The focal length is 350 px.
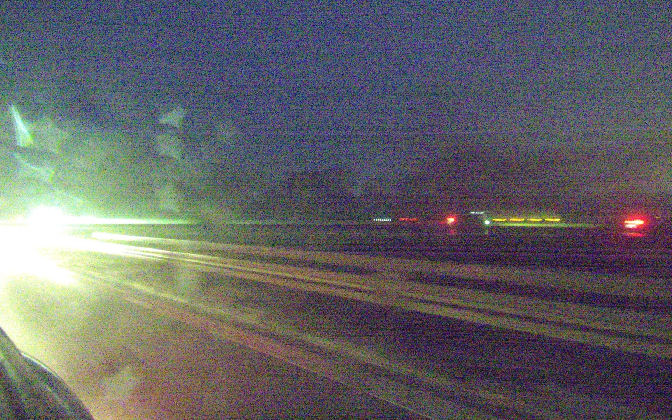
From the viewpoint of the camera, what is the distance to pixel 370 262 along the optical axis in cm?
1176

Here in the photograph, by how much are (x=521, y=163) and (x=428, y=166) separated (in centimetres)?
242

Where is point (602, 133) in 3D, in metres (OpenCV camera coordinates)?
(5.82, -1.56, 7.48)

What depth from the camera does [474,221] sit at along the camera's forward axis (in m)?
7.85

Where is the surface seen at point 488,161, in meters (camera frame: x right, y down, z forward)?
(3.52, -1.04, 7.80)

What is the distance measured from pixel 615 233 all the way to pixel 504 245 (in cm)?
374

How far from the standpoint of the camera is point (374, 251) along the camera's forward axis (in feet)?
50.5

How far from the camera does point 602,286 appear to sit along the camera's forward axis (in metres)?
7.15

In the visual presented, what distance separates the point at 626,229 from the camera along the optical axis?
7.93 meters

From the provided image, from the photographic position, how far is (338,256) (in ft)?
43.2

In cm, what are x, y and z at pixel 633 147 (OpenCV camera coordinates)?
(649, -129, 749)

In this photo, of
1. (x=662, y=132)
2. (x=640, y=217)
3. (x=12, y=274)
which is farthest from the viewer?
(x=12, y=274)

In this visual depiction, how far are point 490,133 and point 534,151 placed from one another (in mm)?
1064

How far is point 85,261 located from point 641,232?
1390 cm

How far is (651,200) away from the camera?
6930 mm

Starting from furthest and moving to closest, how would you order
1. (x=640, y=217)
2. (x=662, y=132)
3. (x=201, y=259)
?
(x=201, y=259) > (x=640, y=217) > (x=662, y=132)

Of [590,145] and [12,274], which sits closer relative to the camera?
[590,145]

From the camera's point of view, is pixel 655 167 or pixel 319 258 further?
pixel 319 258

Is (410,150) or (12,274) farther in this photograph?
(12,274)

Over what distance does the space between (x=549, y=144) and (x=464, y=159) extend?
165 cm

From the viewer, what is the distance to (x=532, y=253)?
8634mm

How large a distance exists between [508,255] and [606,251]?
1.94 meters

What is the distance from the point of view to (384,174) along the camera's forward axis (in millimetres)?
9617
